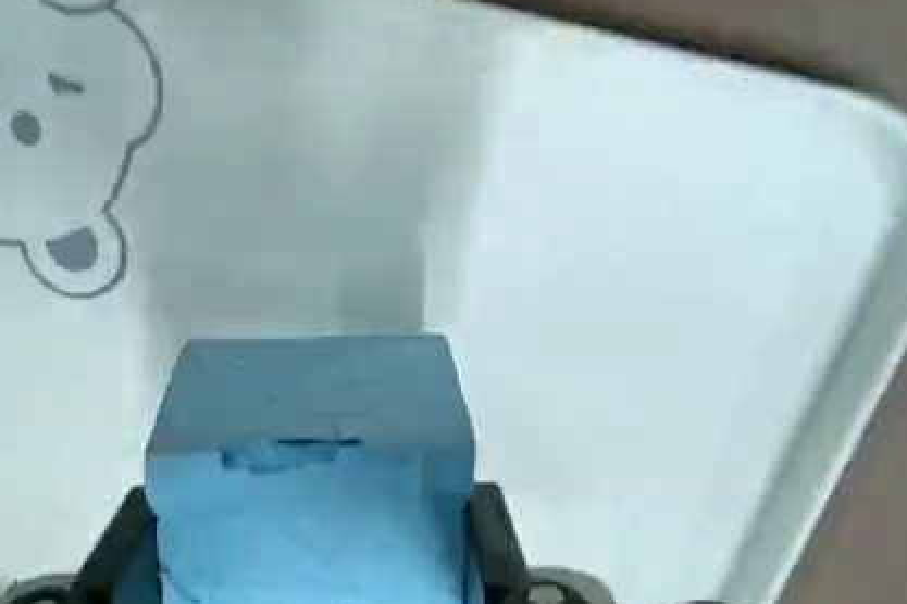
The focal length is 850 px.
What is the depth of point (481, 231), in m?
0.21
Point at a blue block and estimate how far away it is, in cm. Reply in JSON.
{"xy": [309, 461], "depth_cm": 13.0}
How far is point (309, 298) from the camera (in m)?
0.22
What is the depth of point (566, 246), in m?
0.20
